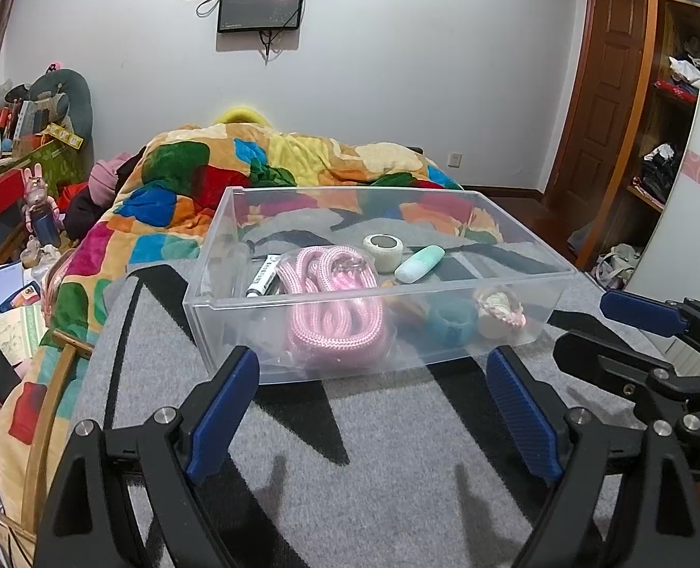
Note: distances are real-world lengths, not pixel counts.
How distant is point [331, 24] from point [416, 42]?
0.48m
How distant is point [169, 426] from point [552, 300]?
0.25m
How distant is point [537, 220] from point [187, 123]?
2.25m
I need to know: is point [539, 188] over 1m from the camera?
Yes
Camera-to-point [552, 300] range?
0.21m
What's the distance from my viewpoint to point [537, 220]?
1.91m
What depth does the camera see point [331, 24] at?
1.21m
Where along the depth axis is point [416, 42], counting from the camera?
1.35m
